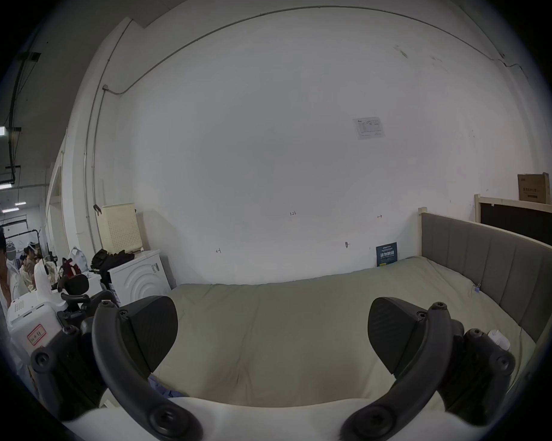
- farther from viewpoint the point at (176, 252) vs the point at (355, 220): The point at (176, 252).
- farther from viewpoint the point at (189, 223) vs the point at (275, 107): The point at (189, 223).
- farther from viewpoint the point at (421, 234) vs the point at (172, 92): The point at (172, 92).
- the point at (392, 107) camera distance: 0.921 meters.
